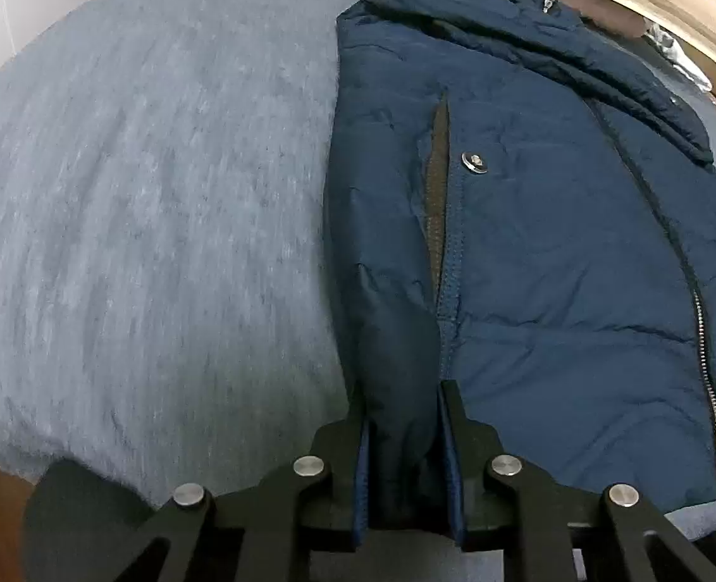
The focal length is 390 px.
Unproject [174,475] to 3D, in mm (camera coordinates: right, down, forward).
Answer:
(-65, 63, 112)

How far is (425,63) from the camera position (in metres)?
0.239

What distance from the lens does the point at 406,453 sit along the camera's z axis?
0.095 meters

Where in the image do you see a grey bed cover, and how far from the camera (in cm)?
[135, 212], 15.6 cm

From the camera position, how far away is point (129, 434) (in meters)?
0.114

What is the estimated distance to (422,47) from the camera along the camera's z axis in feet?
0.836

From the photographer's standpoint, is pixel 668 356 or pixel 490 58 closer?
pixel 668 356

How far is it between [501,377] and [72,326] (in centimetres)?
17.4

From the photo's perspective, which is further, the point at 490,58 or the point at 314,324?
the point at 490,58

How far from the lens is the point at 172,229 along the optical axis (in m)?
0.156

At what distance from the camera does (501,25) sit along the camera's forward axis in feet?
0.892

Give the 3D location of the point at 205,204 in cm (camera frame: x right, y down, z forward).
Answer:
(-7.1, -4.0, 16.6)

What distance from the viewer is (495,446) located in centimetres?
7.9

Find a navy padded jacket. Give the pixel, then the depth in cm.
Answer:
[546,238], 17.7 cm

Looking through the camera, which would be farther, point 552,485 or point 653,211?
point 653,211

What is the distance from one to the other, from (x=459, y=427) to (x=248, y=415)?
7.6 centimetres

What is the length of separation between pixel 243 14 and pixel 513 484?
14.97 inches

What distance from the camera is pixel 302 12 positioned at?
11.37 inches

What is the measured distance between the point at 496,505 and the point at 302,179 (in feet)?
0.537
